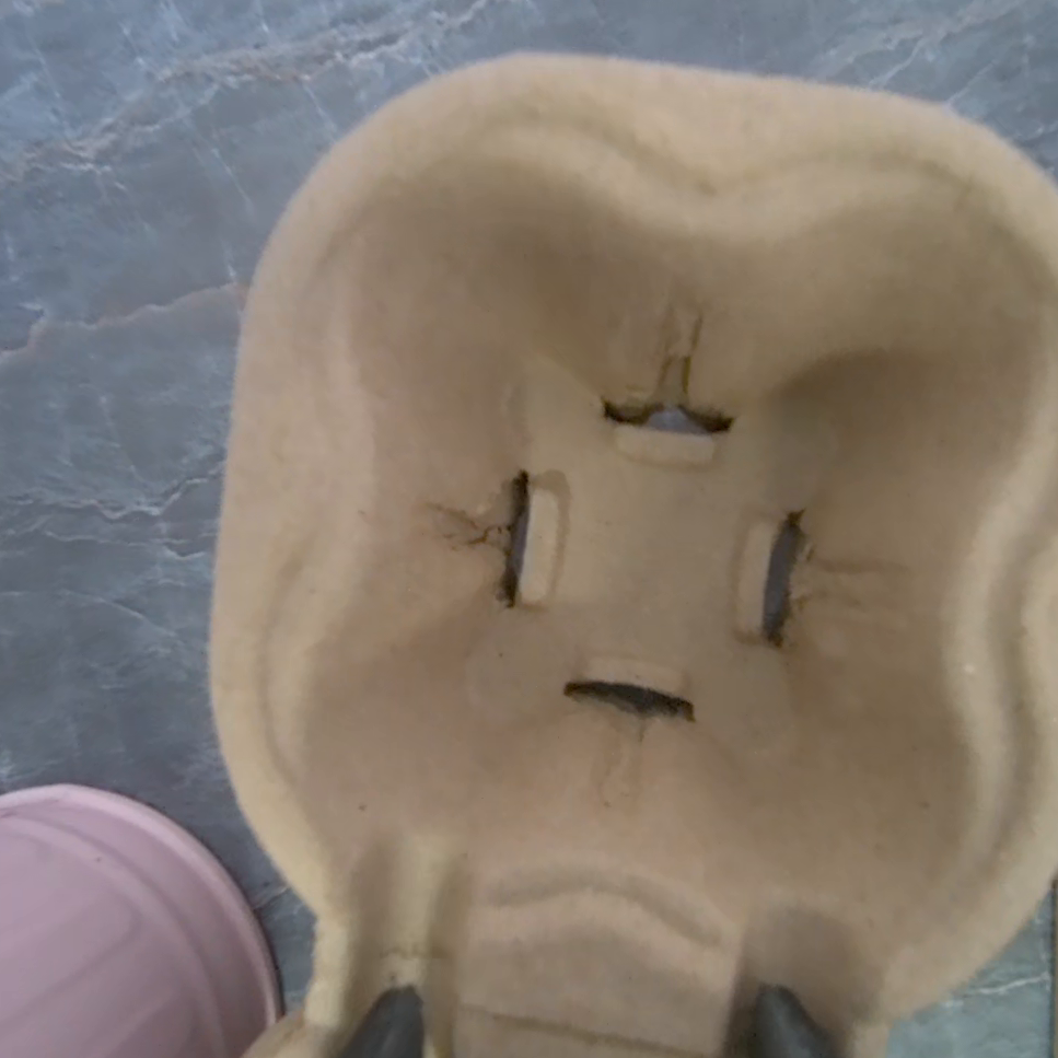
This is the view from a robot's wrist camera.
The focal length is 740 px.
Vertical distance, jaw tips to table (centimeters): 5.1
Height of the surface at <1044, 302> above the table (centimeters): 5.6
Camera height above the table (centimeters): 14.2
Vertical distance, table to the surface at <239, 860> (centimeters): 0.0
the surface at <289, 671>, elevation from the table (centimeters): 5.6
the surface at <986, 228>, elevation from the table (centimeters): 5.6
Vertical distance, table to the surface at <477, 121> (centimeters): 5.9
